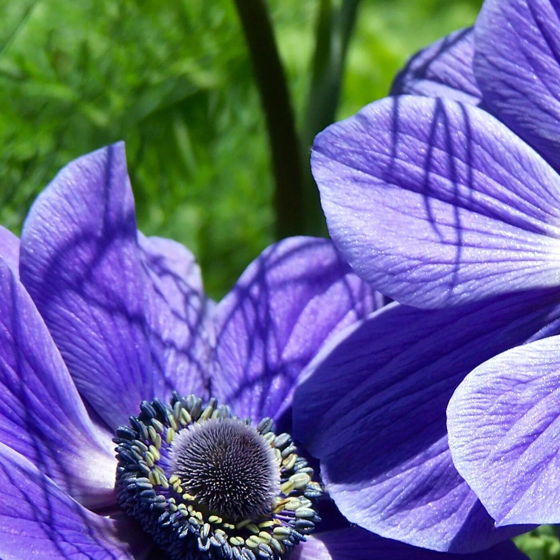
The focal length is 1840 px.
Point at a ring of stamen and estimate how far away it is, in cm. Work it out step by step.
Position in the image: (214, 487)
Edge pixels: (119, 431), (305, 537)
Size in pixels = sqrt((305 - 119)^2 + (537 - 431)^2) = 214 px
True size: about 2.6 cm
Distance = focal length * true size / size in pixels = 1840 * 2.6 / 214 = 22.4 cm
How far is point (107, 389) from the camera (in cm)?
22.7
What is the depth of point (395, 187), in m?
0.22
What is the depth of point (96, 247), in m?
0.23
